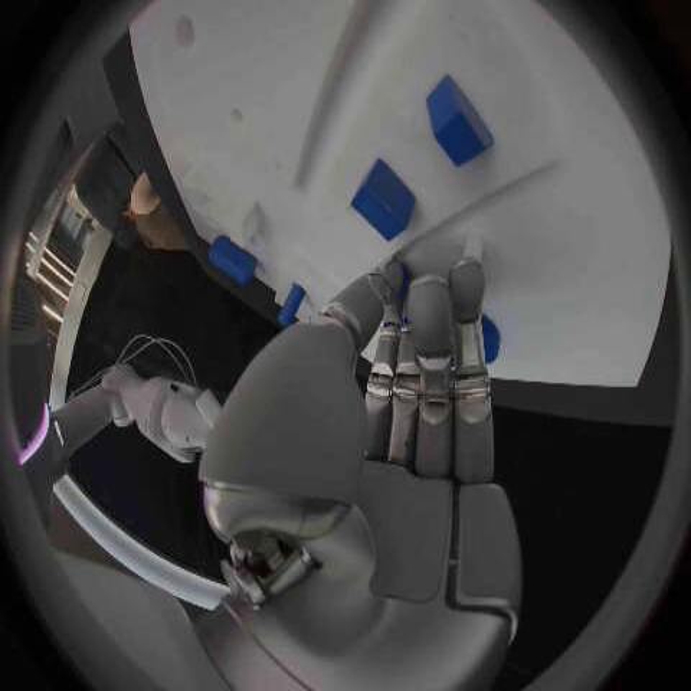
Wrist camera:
From this vantage point, how far off is pixel (503, 304)? approximately 9.4 centimetres
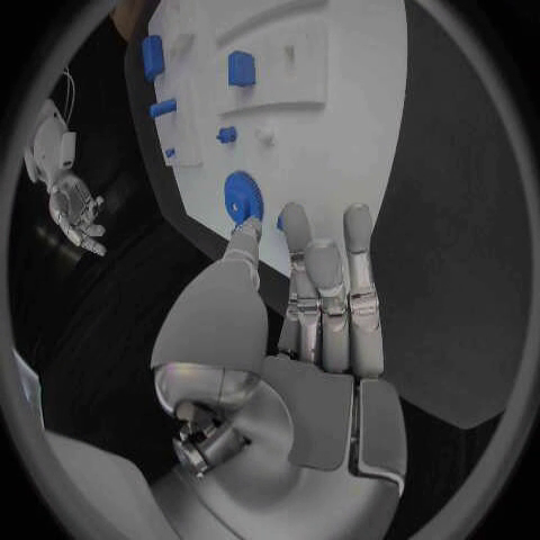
From this vantage point, how far off is pixel (223, 190)? approximately 19.1 centimetres
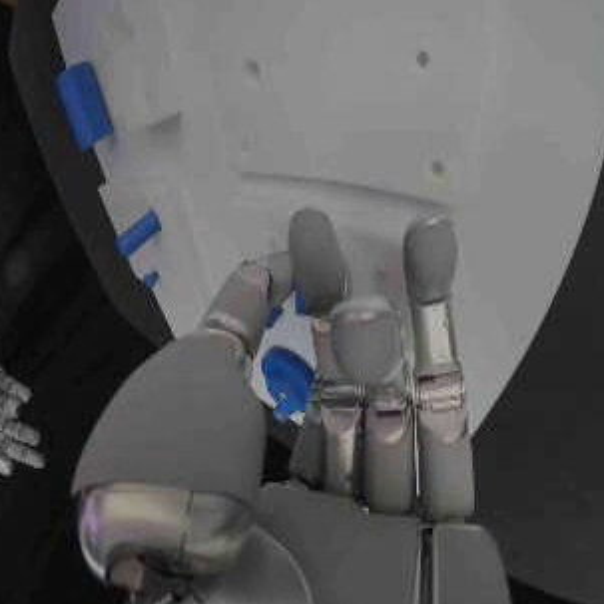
From this vantage point, how far off is pixel (212, 188)? approximately 15.3 centimetres
